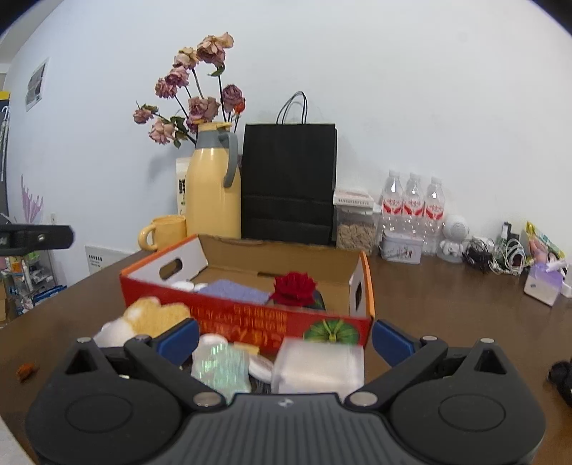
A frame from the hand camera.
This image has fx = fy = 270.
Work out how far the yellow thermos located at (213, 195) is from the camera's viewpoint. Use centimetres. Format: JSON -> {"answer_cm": 58}
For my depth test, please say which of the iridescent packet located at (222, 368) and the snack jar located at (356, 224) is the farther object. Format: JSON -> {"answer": "snack jar"}
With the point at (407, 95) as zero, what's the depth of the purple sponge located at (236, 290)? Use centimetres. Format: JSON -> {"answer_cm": -18}
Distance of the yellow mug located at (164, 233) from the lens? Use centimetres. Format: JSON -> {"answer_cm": 60}
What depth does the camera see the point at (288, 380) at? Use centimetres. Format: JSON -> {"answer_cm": 22}
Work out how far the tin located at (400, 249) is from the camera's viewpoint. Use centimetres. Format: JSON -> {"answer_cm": 62}
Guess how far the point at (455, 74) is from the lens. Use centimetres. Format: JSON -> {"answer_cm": 53}
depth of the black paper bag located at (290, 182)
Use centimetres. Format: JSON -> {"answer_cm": 67}
